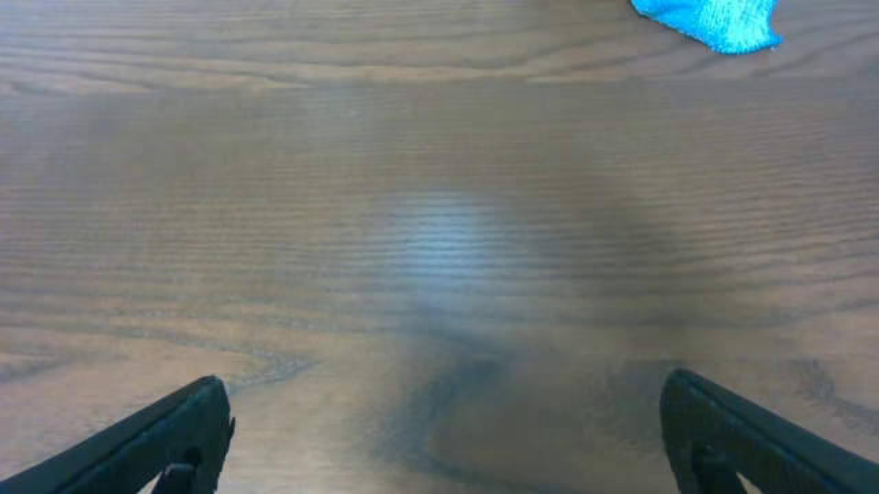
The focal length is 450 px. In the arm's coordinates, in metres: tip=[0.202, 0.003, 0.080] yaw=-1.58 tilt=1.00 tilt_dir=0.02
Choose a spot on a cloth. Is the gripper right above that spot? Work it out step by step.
Cloth: at (728, 22)
Where the gripper would land: (443, 462)
Offset right in the image ≈ 0.186 m
Offset up in the image ≈ 0.257 m
Image right, in the arm's axes = (cos(yaw), sin(yaw)) = (cos(-1.58), sin(-1.58)) = (-0.009, -1.000)
Image up, in the arm's axes = (-sin(yaw), cos(yaw)) = (1.000, -0.009)
Move = offset right · image right + offset up · image up = 0.186 · (-0.009, -1.000) + 0.257 · (1.000, -0.009) = (0.255, -0.188) m
Goal = tip + move = (0.202, 0.003) + (0.255, -0.188) = (0.457, -0.185) m
Distance to move = √(0.255² + (-0.188)²) = 0.317 m
Lined up (within 0.02 m)? 0.317 ≥ 0.02, so no
